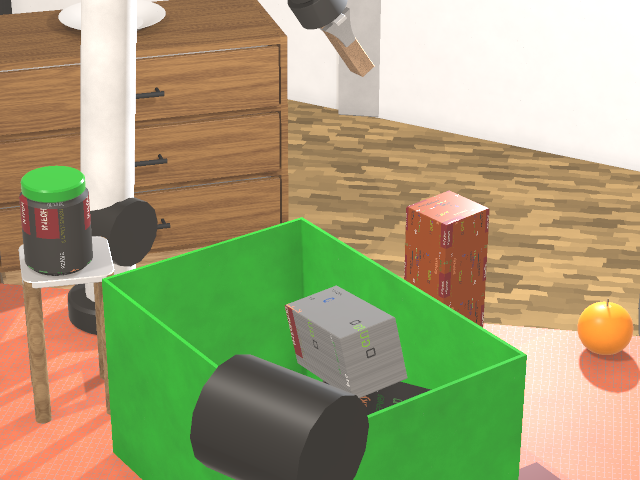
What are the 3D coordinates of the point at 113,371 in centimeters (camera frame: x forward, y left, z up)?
(175.6, 22.4, -14.3)

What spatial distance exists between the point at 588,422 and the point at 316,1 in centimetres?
72.7

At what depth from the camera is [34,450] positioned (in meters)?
1.819

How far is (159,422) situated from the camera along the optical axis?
1.693 metres

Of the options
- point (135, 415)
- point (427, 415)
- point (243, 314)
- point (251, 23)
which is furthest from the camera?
point (251, 23)

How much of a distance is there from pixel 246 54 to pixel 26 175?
165.7 centimetres

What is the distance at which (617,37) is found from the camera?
179.97 inches

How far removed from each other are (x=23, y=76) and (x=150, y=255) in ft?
1.838

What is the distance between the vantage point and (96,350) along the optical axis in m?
2.018

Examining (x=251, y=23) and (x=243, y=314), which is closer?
(x=243, y=314)

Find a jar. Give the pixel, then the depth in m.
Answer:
(55, 220), 1.764 m

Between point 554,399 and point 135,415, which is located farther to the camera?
point 554,399

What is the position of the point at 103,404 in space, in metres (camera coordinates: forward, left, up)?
(1.906, 0.255, -0.193)

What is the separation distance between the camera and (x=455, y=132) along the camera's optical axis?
194.92 inches

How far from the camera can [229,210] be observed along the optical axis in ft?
11.655

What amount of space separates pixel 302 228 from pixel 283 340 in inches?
5.61

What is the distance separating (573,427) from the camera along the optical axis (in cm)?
186.4

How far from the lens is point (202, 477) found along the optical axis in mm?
1643
